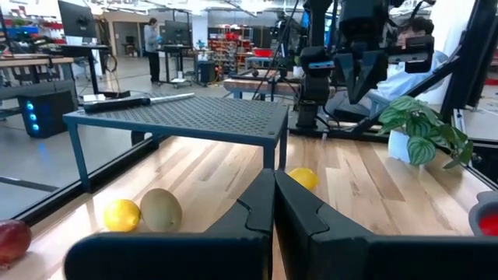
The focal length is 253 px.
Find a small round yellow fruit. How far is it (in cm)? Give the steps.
Location: (120, 215)
Edge pixels: (104, 215), (140, 215)
Size in pixels = 140 − 104 = 36 px
Real size ≈ 5.0 cm
Depth = focal length × real size ÷ size in pixels = 253 × 5.0 ÷ 36 = 35.1 cm
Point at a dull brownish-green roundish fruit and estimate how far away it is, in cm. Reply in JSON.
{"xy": [160, 211], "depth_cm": 37.0}
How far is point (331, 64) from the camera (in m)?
0.43
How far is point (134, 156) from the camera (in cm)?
61.8
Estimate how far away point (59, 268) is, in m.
0.30
